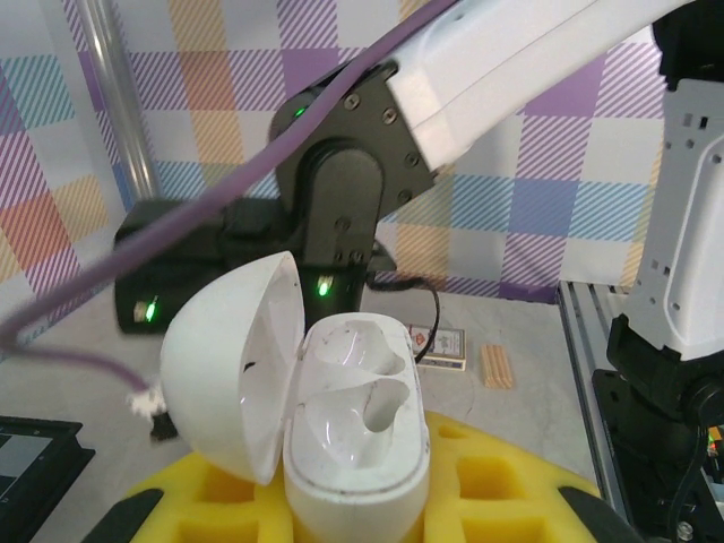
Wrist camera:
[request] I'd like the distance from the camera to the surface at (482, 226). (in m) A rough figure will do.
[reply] About 0.70 m.
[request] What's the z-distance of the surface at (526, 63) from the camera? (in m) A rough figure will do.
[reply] The surface at (526, 63) sits about 0.20 m away.
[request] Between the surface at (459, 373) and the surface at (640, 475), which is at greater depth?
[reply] The surface at (459, 373) is farther.
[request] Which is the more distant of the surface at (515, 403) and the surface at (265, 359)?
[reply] The surface at (515, 403) is farther.
